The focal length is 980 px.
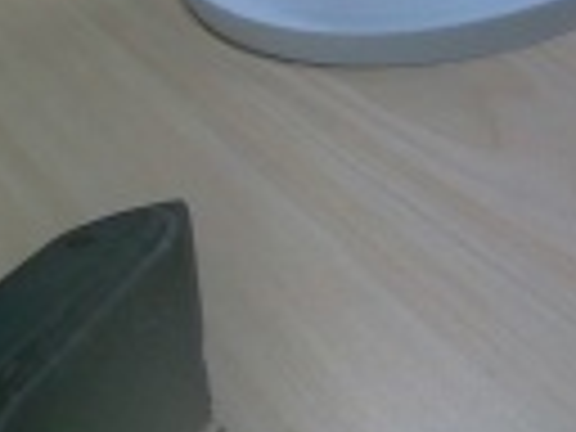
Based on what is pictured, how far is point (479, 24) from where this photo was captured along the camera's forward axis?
0.28 m

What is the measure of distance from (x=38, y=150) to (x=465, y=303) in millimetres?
152

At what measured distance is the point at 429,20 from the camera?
0.929ft

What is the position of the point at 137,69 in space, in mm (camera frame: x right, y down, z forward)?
(-45, -47, 331)

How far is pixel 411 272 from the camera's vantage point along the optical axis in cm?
23.0

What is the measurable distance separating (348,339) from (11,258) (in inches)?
4.03

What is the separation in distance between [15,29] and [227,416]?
0.20m

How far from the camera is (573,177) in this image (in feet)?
0.77

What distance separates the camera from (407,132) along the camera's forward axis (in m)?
0.27

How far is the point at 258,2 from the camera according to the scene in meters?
0.32

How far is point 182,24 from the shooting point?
34.5cm

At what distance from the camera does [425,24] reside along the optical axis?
28.1 centimetres

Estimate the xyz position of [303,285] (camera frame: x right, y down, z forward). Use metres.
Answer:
(0.005, 0.016, 0.239)

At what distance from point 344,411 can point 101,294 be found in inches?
5.26

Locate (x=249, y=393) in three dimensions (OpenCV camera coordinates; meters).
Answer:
(-0.007, 0.038, 0.222)

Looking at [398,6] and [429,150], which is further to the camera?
[398,6]

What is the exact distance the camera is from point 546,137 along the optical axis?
0.815 feet

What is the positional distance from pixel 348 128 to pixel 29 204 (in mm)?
91

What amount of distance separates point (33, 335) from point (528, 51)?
8.84 inches
